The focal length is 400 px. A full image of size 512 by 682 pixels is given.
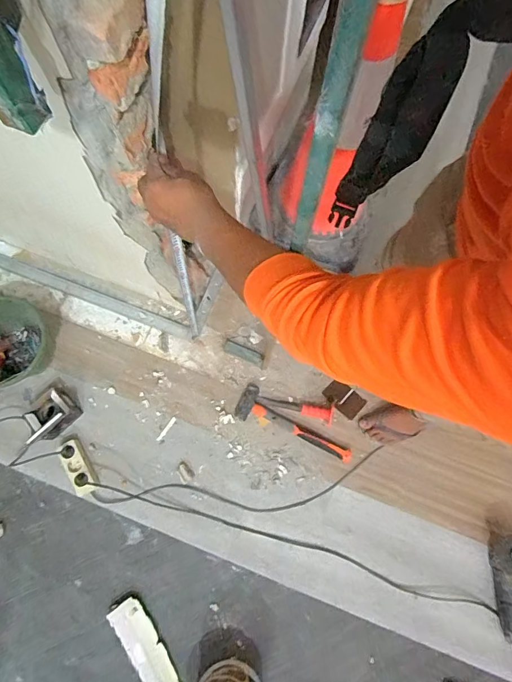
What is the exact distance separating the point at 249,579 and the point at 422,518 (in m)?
0.517

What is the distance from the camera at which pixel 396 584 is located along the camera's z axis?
108.7 centimetres

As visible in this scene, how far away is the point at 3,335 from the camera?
44.90 inches

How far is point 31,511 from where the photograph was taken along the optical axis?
3.534ft

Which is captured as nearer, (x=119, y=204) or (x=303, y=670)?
(x=119, y=204)

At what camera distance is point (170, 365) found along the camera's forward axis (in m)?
1.215

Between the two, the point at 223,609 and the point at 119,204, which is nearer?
the point at 119,204

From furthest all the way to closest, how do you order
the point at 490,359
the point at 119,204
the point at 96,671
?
the point at 96,671 > the point at 119,204 > the point at 490,359

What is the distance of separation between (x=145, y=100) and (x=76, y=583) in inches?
45.11

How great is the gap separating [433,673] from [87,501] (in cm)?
103.0

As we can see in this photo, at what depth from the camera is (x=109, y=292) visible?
125.3 centimetres

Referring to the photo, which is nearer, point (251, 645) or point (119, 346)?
point (251, 645)

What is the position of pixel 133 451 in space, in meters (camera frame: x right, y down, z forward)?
(-0.350, 0.316, 1.135)

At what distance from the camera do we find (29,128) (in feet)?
1.312

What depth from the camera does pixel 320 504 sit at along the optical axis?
3.711ft

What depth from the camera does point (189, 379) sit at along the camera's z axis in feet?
3.962

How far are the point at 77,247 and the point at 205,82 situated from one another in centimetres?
52.0

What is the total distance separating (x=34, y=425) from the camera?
1.101m

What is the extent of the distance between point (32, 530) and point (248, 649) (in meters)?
0.649

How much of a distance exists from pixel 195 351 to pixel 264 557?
61.8 centimetres

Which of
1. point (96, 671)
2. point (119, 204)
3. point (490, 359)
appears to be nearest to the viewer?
point (490, 359)

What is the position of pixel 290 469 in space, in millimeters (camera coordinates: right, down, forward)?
(99, 372, 1144)

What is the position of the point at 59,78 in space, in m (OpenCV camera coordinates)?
(-0.236, -0.316, 0.476)
